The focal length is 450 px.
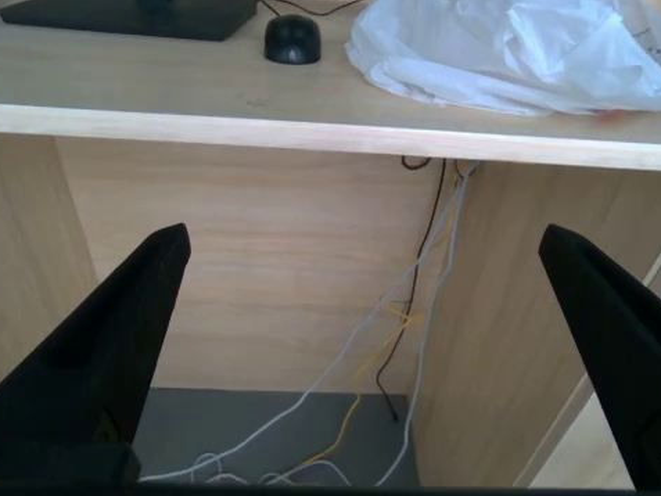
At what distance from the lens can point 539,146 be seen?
1.058 feet

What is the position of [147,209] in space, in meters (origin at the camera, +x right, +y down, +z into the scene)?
(-0.386, -0.079, 0.946)

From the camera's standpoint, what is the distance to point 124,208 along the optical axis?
37.17 inches

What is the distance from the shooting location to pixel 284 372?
4.088ft

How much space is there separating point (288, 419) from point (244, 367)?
0.184 m

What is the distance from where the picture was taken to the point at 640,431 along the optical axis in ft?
0.285

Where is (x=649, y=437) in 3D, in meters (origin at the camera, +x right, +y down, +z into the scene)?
(0.061, 0.036, 0.084)

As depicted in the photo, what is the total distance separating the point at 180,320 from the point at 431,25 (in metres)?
0.968

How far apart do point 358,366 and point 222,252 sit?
487mm

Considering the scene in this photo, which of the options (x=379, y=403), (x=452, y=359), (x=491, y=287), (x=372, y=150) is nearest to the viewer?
(x=372, y=150)

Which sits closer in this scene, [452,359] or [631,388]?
[631,388]

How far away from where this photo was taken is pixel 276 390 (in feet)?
4.183

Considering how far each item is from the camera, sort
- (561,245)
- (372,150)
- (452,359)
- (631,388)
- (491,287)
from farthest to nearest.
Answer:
1. (452,359)
2. (491,287)
3. (372,150)
4. (561,245)
5. (631,388)

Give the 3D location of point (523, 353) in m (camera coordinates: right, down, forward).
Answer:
(0.276, 0.153, 0.637)

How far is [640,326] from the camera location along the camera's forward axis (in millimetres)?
91

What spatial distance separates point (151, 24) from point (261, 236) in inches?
21.38

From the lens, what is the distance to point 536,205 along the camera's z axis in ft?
2.017

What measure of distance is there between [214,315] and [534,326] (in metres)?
0.771

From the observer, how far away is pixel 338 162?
2.901 ft

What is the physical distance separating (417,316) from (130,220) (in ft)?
2.280

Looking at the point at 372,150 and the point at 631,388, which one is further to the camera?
the point at 372,150

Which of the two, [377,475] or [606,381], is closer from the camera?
[606,381]

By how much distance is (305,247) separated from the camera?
1.000 metres
